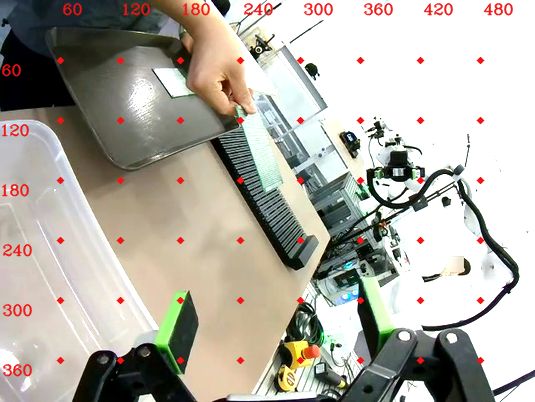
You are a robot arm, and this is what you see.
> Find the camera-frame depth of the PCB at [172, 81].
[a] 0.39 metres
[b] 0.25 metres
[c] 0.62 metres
[c]
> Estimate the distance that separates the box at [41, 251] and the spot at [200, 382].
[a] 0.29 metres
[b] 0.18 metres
[a]
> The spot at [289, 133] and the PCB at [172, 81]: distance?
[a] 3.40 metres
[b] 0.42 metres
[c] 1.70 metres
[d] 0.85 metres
[a]
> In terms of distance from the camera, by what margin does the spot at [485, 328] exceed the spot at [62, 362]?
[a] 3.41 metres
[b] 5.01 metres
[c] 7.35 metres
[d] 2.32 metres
[d]
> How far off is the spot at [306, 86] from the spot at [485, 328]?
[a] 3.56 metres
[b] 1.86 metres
[a]
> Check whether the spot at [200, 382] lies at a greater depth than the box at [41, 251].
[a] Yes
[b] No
[a]
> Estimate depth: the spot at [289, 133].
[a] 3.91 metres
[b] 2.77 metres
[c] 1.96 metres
[a]
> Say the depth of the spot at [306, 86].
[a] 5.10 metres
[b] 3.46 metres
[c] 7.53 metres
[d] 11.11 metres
[b]
